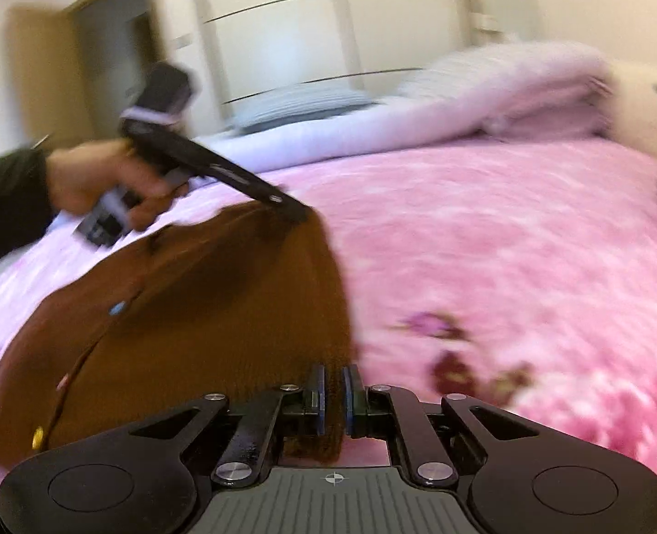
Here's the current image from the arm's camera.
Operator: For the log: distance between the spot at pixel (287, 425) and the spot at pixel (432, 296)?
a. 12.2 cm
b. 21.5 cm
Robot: b. 21.5 cm
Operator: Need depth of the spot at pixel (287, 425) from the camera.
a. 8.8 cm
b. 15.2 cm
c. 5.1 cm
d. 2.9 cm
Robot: a. 8.8 cm
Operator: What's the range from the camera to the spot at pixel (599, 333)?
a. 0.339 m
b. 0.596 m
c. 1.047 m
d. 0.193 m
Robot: d. 0.193 m
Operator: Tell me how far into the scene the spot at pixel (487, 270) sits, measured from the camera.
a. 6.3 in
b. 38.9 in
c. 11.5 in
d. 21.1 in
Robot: c. 11.5 in
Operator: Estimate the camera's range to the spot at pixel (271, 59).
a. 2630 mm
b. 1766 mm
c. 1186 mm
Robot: b. 1766 mm
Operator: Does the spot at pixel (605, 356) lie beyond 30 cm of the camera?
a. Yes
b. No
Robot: b. No
